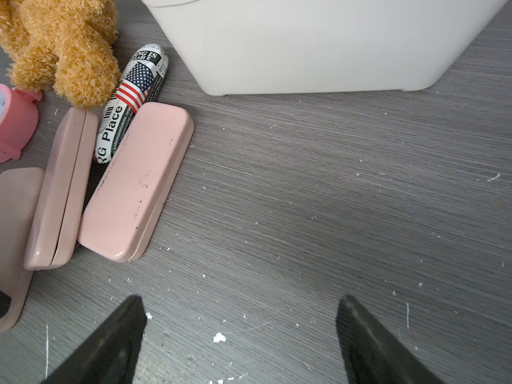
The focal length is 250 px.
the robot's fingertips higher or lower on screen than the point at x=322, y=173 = lower
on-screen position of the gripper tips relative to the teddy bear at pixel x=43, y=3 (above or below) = below
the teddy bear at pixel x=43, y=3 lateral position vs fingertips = left: 10.8 in
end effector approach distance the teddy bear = 12.6 in
